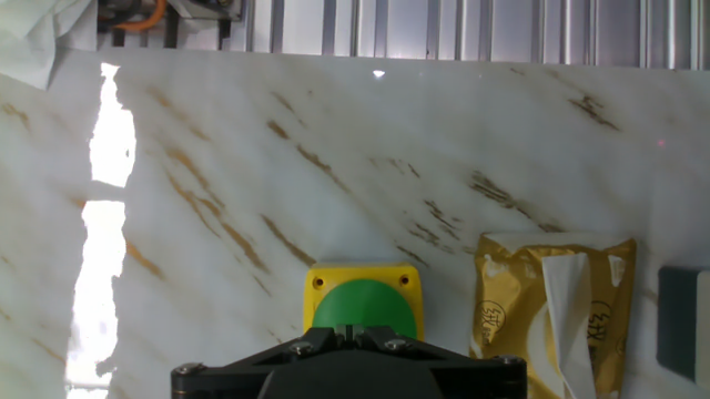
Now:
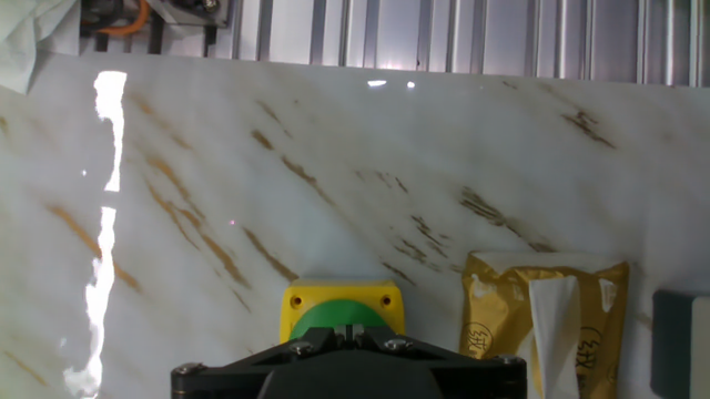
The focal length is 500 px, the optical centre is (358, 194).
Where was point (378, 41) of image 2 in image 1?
[388, 32]
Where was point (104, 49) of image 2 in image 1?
[121, 44]
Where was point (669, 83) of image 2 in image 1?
[671, 67]
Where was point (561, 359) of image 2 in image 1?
[574, 331]
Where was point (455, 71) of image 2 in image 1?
[464, 59]
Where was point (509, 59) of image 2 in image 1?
[516, 47]
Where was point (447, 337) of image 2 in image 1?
[461, 315]
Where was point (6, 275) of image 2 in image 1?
[31, 266]
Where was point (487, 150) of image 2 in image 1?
[496, 135]
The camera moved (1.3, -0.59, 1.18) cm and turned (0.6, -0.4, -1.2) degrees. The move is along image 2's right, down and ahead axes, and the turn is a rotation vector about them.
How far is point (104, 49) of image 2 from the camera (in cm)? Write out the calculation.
Same point in image 1: (121, 44)
Lens distortion: small
Corrected for the turn = (121, 44) rotated by (-0.6, 0.4, 1.2) degrees = (129, 45)
Disparity in x = 129 - 104 = 25 px
Pixels from centre = 129 - 358 = -229 px
Depth = (focal length * move right - pixels from centre * move ahead) / disparity = (500 * 1.3 - (-229) * 1.18) / 25 = (650 - (-270.22)) / 25 = 920.22 / 25 = 36.8 cm
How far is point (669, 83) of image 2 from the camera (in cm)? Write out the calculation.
Same point in image 1: (671, 67)
Lens distortion: small
Corrected for the turn = (671, 67) rotated by (-0.6, 0.4, 1.2) degrees = (678, 79)
Disparity in x = 678 - 669 = 9 px, too small to triangulate
Depth ≈ 37.5 cm
